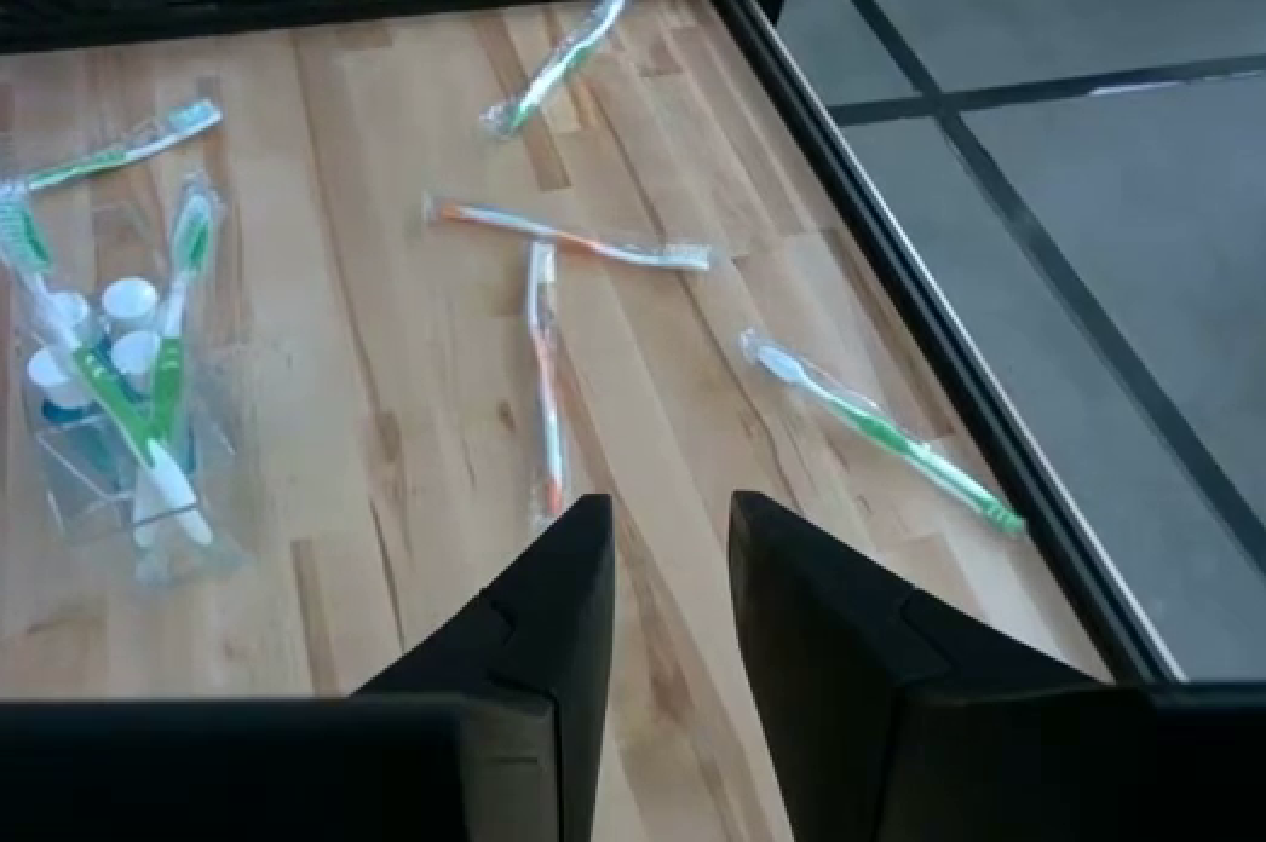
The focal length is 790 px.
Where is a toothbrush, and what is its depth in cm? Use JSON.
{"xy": [860, 414], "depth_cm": 47.6}
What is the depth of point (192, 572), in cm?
39.5
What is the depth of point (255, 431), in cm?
43.6
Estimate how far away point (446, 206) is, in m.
0.528
